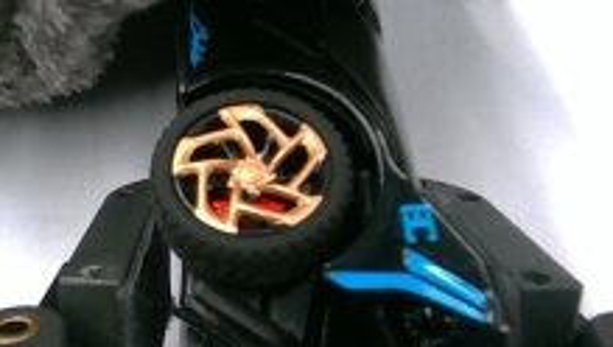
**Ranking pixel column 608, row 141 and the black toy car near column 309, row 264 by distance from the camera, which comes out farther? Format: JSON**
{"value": "pixel column 608, row 141"}

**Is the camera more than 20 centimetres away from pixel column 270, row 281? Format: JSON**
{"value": false}

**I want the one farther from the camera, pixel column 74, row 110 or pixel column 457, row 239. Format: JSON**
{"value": "pixel column 74, row 110"}

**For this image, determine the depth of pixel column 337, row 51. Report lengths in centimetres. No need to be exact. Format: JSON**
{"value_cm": 9}

